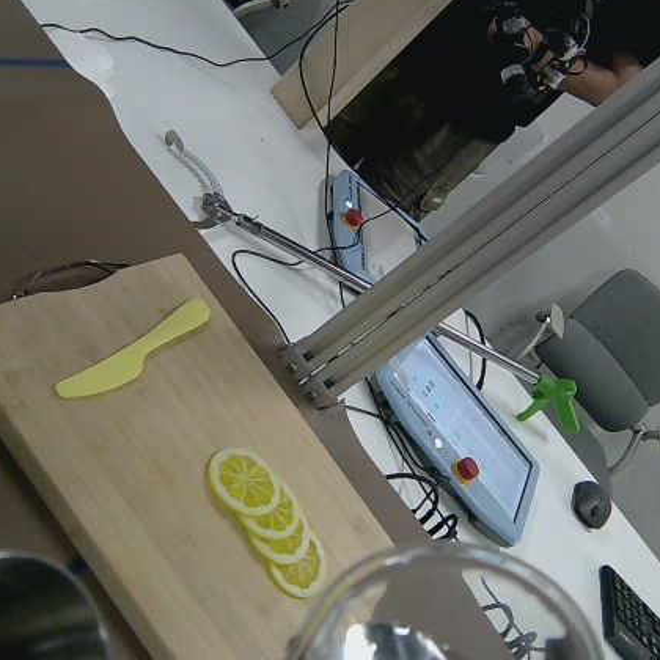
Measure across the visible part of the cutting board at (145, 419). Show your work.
Physical size ~ 29.2 cm
Edge pixels: (56, 292), (295, 631)
Size in the image = sqrt((295 - 56)**2 + (631 - 292)**2) = 415 px
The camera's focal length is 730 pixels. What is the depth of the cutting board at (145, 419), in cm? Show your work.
Depth = focal length * physical size / size in the image = 730 * 29.2 / 415 = 51.4 cm
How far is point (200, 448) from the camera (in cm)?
53.5
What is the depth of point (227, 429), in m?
0.567
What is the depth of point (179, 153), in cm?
97.3
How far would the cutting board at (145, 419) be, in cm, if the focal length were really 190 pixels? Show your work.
Depth = focal length * physical size / size in the image = 190 * 29.2 / 415 = 13.4 cm
